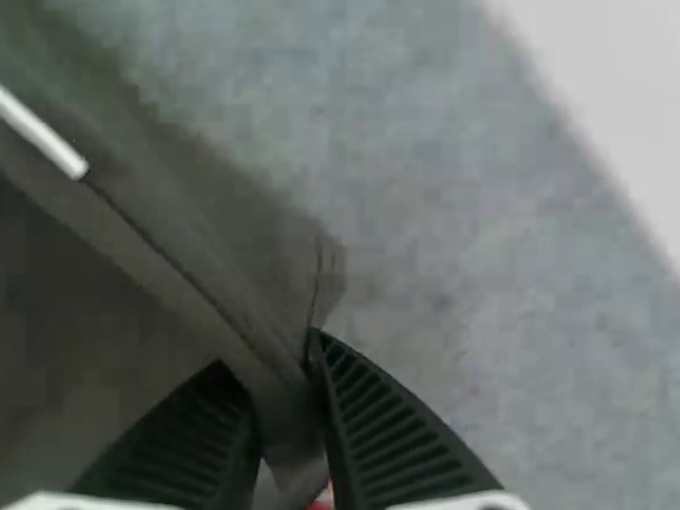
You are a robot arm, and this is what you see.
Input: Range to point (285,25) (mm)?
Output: 210 mm.
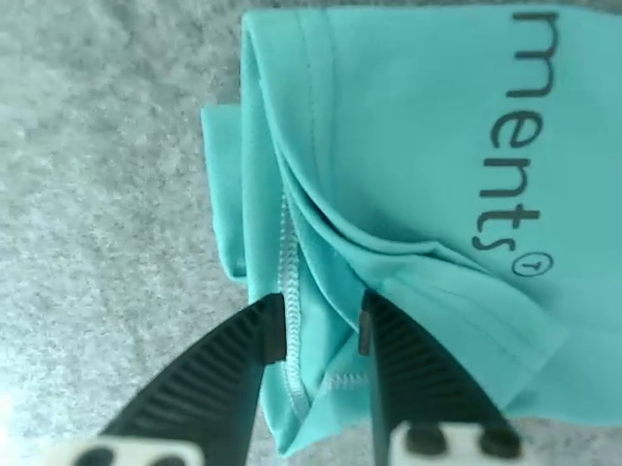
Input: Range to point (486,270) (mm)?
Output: 125 mm.
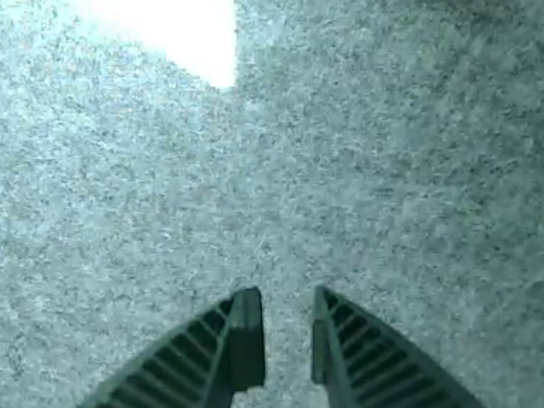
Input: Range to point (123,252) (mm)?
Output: 255 mm.
